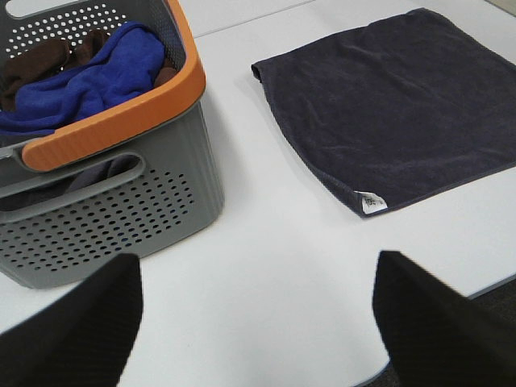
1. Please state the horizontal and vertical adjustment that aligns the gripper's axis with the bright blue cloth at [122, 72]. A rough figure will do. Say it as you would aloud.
sixteen centimetres to the left, two centimetres up
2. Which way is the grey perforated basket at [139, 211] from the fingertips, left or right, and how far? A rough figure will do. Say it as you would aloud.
ten centimetres to the left
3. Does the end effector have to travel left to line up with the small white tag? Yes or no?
no
